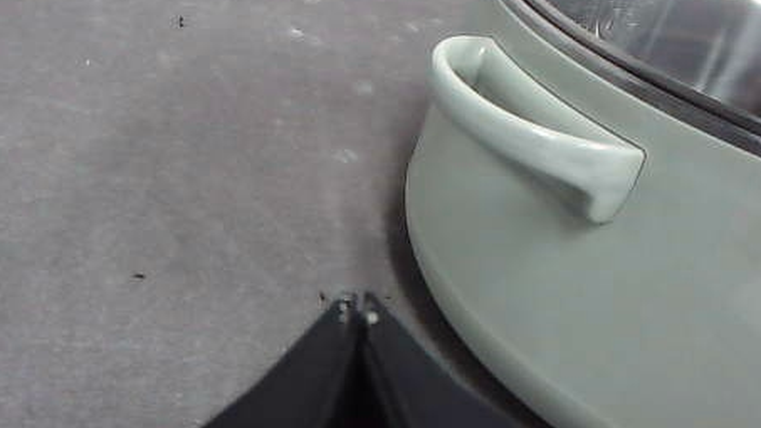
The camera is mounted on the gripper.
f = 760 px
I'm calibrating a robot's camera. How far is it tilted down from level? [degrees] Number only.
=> 36
